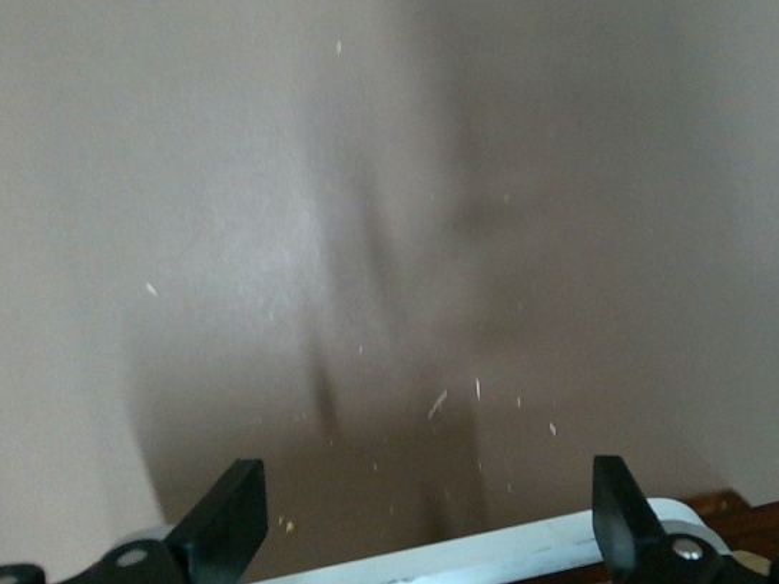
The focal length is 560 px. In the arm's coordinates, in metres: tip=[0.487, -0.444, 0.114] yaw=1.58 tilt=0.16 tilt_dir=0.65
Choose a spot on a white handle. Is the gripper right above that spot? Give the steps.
White handle: at (473, 561)
Where the gripper would land: (418, 339)
Offset right in the picture ~ 0.015 m
Offset up in the picture ~ -0.046 m
Picture right, in the arm's axes = (cos(yaw), sin(yaw)) = (cos(1.58), sin(1.58)) = (-0.009, 1.000)
Picture up, in the arm's axes = (-sin(yaw), cos(yaw)) = (-1.000, -0.009)
Move = offset right * picture right + offset up * picture up = 0.015 * (-0.009, 1.000) + (-0.046) * (-1.000, -0.009) = (0.046, 0.015) m
Target = tip + move = (0.487, -0.444) + (0.046, 0.015) = (0.533, -0.429) m
Length of the move = sqrt(0.046**2 + 0.015**2) = 0.048 m
Lined up (within 0.02 m)? 0.048 >= 0.02, so no
